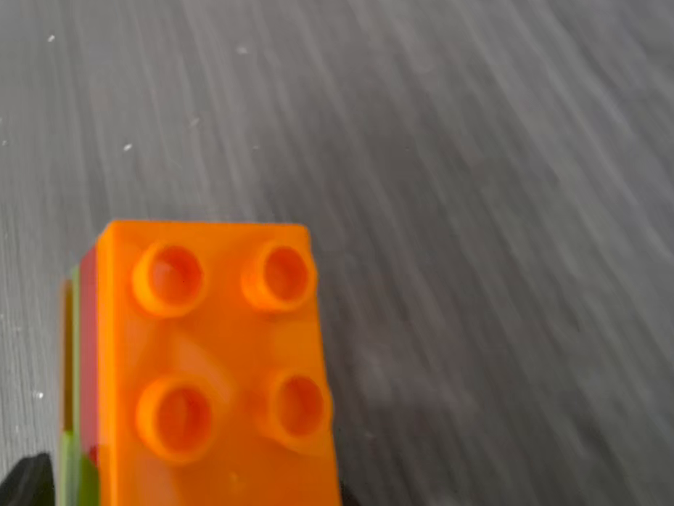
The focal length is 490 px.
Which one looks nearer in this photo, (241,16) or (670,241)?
(670,241)

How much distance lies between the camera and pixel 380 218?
0.360 feet

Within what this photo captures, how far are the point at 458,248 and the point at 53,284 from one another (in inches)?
5.03

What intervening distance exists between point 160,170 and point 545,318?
0.318ft

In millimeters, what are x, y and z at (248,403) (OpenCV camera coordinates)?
(-12, 19, 67)

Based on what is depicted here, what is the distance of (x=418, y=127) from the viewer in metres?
0.11

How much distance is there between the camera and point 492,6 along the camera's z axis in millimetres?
105

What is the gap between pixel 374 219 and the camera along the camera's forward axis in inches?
4.34

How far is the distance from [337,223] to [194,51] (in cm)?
6.6

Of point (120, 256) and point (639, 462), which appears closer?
point (120, 256)

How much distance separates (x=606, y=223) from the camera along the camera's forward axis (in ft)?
0.32

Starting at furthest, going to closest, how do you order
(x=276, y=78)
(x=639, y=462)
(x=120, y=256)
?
1. (x=276, y=78)
2. (x=639, y=462)
3. (x=120, y=256)

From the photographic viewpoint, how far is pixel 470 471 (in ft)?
0.33

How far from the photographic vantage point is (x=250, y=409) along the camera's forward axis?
0.220 ft

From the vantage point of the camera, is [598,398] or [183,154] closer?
[598,398]

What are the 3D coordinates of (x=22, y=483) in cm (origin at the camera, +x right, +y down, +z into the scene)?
(-5.2, 3.7, 7.4)

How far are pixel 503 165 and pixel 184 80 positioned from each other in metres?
0.09

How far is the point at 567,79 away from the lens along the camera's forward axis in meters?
0.10

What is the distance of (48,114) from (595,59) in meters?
0.16

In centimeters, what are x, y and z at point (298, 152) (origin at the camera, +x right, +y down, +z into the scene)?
(-1.0, -2.3, 11.8)

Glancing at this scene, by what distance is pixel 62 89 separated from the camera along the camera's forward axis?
6.18 inches

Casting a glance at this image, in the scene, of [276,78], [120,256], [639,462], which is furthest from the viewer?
[276,78]
